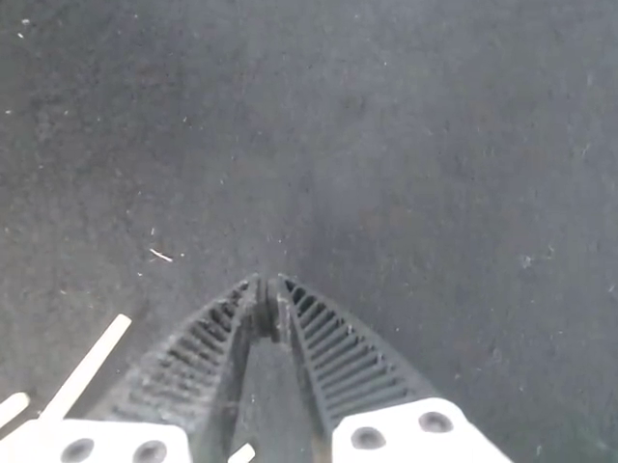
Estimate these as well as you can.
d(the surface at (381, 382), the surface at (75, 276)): 11.0 cm
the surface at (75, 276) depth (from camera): 14.7 cm
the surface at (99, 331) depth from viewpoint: 14.6 cm
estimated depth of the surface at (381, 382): 8.9 cm
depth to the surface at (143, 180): 15.4 cm
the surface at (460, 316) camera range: 16.4 cm
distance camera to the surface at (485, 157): 17.2 cm
